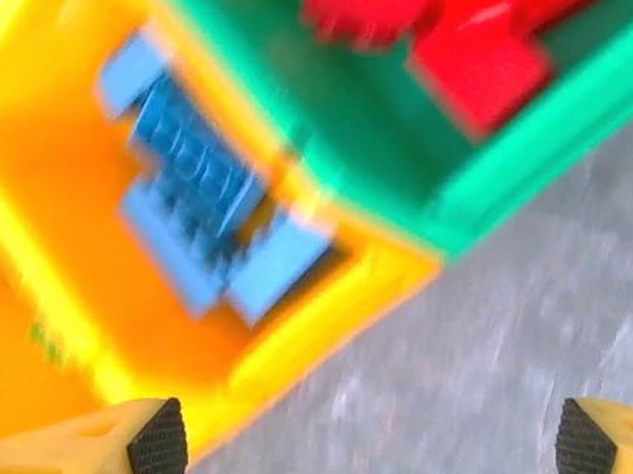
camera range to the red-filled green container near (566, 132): 17.8 cm
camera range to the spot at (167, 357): 24.9 cm
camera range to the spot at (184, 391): 24.7 cm
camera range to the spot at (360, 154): 18.7 cm
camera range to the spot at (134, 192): 27.2 cm
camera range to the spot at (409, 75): 23.1 cm
